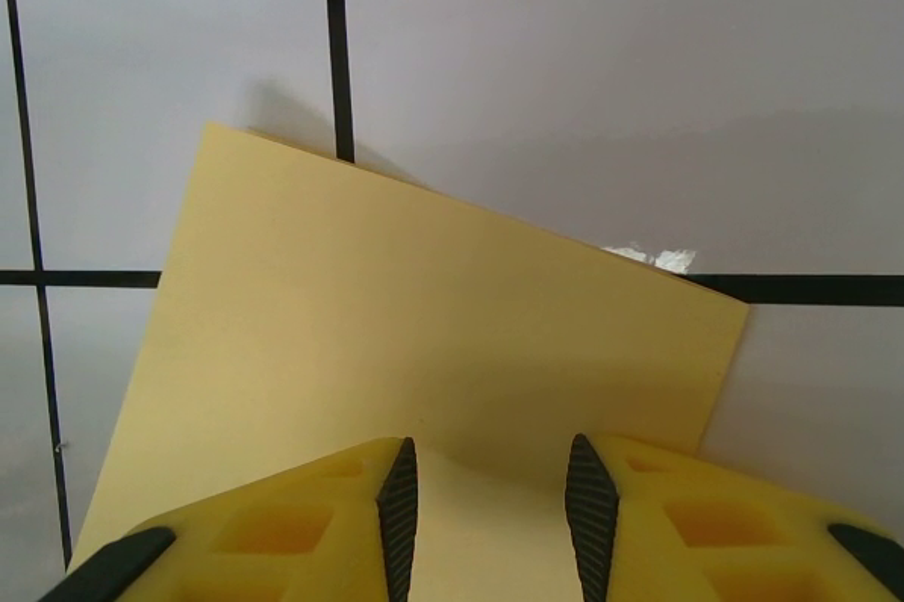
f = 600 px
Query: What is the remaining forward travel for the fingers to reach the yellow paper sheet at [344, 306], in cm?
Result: About 2.5 centimetres, forward only.
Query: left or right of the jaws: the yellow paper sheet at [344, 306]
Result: Pretty sure it's left.
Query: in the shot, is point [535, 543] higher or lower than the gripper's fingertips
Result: Point [535, 543] is lower in the shot.
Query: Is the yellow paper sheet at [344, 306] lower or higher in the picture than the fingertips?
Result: The yellow paper sheet at [344, 306] is higher in the picture.
